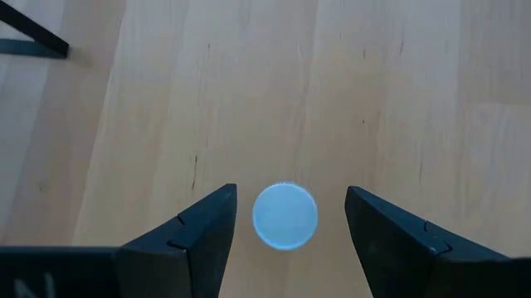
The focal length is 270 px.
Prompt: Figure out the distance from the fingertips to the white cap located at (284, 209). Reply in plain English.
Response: 0.6cm, roughly.

